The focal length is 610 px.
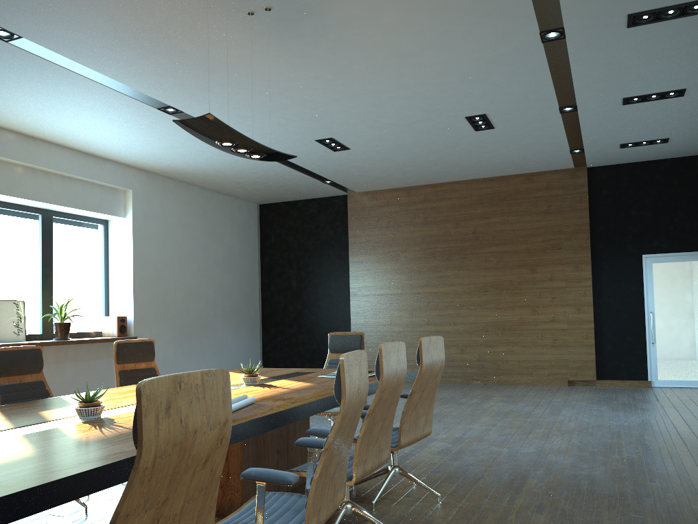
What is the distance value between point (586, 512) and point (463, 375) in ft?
23.7

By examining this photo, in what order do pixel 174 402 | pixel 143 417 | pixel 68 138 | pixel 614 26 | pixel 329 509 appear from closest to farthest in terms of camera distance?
pixel 143 417 → pixel 174 402 → pixel 329 509 → pixel 614 26 → pixel 68 138

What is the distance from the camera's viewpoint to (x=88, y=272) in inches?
368

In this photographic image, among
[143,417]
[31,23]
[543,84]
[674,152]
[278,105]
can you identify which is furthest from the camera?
[674,152]

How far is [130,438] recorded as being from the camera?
2.47 meters

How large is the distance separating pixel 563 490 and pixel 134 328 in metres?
7.13

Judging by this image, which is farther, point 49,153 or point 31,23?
point 49,153

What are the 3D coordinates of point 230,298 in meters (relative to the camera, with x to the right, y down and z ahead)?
(-2.31, 0.71, 11.89)

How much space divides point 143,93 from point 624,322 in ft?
26.6

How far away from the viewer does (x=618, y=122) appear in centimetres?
804

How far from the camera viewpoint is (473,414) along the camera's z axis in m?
7.59

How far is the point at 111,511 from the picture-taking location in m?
4.03

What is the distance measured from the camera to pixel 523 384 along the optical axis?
1049cm

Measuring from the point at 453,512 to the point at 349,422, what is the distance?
5.57 ft

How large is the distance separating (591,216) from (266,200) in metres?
6.25

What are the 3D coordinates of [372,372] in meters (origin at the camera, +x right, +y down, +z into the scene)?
(0.19, 0.88, 4.80)

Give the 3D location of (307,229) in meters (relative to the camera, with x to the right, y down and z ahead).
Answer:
(-0.86, -0.66, 12.53)

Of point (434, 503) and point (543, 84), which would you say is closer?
point (434, 503)

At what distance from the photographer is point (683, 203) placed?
9855mm

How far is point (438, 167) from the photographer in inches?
403

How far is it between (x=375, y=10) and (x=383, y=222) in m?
6.93

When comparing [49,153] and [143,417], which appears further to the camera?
[49,153]

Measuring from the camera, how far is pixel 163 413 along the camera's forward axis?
164cm
